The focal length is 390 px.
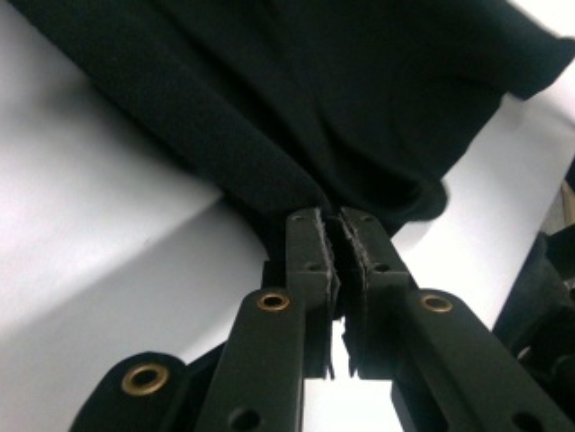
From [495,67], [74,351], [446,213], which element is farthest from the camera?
[495,67]

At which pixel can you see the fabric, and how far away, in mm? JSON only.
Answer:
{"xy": [291, 99], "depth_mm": 149}

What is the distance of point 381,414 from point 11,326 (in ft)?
0.404

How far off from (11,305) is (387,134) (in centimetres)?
15.6

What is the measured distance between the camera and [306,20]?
18.3 cm

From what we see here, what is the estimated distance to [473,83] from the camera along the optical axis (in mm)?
235

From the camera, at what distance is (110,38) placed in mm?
100

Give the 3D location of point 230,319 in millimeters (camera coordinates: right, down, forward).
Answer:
(-18, 34, 128)

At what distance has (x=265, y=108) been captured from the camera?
148mm

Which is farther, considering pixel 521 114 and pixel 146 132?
pixel 521 114

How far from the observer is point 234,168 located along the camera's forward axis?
0.339ft

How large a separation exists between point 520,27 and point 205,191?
0.228 meters

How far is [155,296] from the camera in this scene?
4.71 inches

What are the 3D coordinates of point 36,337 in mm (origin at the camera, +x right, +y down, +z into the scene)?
(-66, 32, 103)

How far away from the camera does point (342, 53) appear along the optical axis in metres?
0.188

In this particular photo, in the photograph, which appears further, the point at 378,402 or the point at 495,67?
the point at 495,67

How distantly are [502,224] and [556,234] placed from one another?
0.369 metres

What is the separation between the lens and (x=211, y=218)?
0.135 metres
